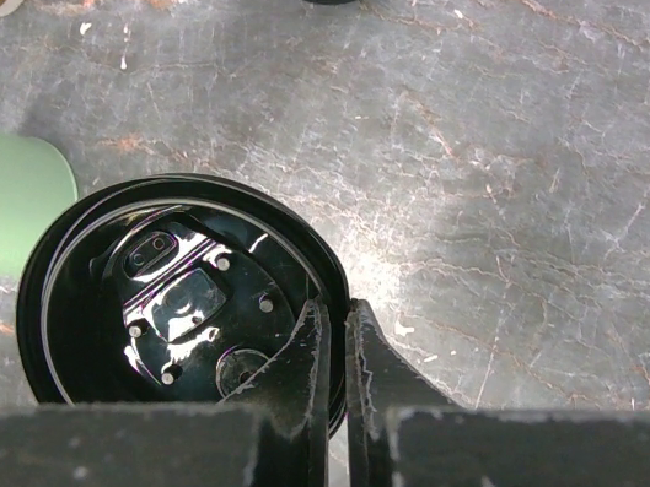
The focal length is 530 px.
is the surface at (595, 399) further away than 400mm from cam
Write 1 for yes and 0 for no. 0
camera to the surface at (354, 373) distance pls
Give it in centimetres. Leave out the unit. 9.3
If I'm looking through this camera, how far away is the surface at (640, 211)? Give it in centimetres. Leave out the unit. 25.8
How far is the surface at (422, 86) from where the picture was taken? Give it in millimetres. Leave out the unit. 301
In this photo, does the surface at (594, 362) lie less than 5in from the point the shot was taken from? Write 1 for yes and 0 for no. 0
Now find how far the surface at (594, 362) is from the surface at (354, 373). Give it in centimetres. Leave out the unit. 22.0
